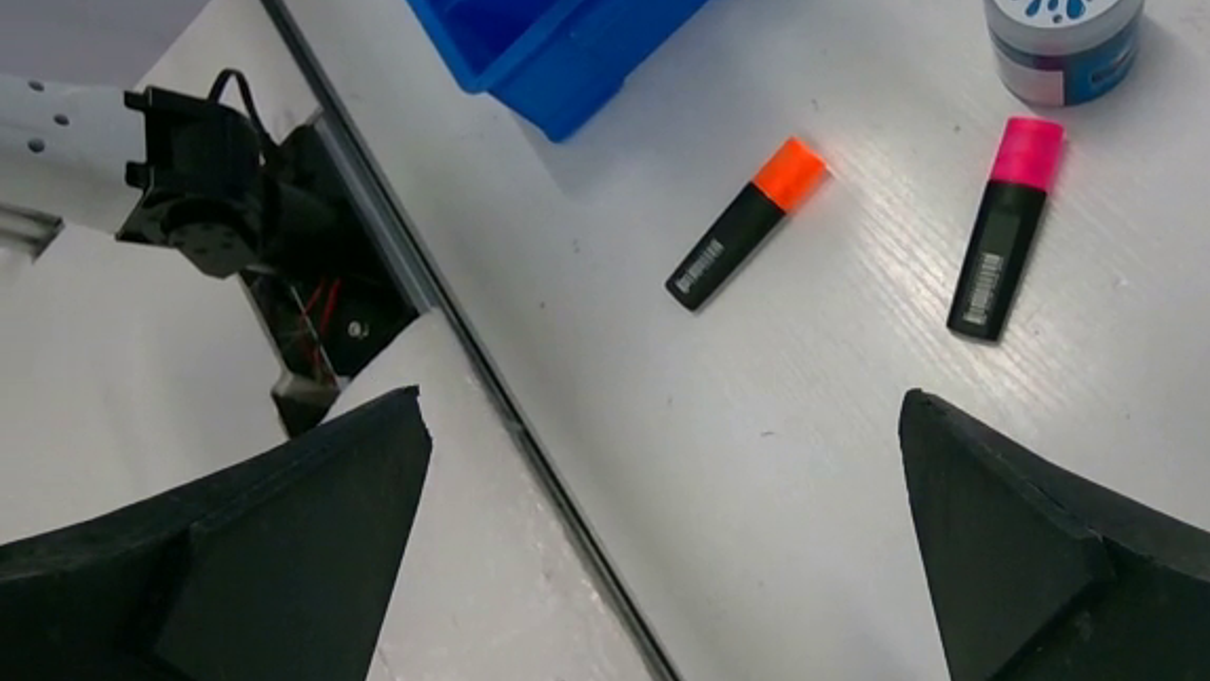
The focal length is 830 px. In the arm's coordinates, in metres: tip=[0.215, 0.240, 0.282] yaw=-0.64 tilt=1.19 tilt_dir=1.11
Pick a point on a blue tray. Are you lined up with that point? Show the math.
Blue tray: pixel (528, 34)
Where the gripper would land, going straight down: (920, 493)
Offset right in the picture ~ -0.171 m
Offset up in the picture ~ 0.233 m
Picture right, in the arm's axes = (cos(yaw), sin(yaw)) = (cos(-0.64), sin(-0.64)) = (0.802, -0.597)
Picture up, in the arm's axes = (-sin(yaw), cos(yaw)) = (0.597, 0.802)
Move = offset right * picture right + offset up * picture up = -0.171 * (0.802, -0.597) + 0.233 * (0.597, 0.802) = (0.002, 0.289) m
Goal = tip + move = (0.215, 0.240) + (0.002, 0.289) = (0.217, 0.529) m
Distance to move = sqrt(0.002**2 + 0.289**2) = 0.289 m
Lined up (within 0.02 m)? 0.289 >= 0.02, so no
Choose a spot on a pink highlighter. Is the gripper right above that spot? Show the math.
Pink highlighter: pixel (1023, 173)
Where the gripper would land, going straight down: (920, 493)
Offset right in the picture ~ 0.060 m
Offset up in the picture ~ 0.141 m
Picture right, in the arm's axes = (cos(yaw), sin(yaw)) = (cos(-0.64), sin(-0.64)) = (0.802, -0.597)
Picture up, in the arm's axes = (-sin(yaw), cos(yaw)) = (0.597, 0.802)
Move = offset right * picture right + offset up * picture up = 0.060 * (0.802, -0.597) + 0.141 * (0.597, 0.802) = (0.132, 0.077) m
Goal = tip + move = (0.215, 0.240) + (0.132, 0.077) = (0.347, 0.317) m
Distance to move = sqrt(0.132**2 + 0.077**2) = 0.153 m
Lined up (within 0.02 m)? 0.153 >= 0.02, so no
